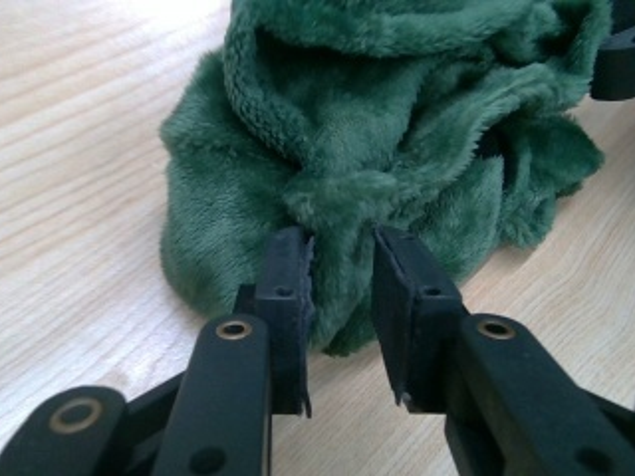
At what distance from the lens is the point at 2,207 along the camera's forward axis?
0.138m

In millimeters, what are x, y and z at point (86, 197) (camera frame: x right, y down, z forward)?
(-82, -14, 147)

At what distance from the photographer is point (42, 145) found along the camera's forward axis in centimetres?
15.1

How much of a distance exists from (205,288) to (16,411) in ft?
0.220

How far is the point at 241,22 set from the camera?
0.307ft

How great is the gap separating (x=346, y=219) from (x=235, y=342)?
40mm

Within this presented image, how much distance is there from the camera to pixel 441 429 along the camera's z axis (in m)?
0.142

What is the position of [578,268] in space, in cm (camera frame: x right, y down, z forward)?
(10.8, 1.3, 18.3)

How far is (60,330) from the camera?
0.414 ft

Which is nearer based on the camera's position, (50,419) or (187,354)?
(50,419)

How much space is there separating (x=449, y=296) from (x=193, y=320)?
9.1 centimetres

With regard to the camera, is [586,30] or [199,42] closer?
[586,30]

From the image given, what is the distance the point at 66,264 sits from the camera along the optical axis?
135mm

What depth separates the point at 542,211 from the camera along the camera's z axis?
169 millimetres

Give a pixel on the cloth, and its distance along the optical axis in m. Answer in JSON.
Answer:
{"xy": [342, 246], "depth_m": 0.093}

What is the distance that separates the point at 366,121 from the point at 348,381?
0.082 m

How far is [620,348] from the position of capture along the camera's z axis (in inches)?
6.75

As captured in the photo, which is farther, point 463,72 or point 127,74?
point 127,74
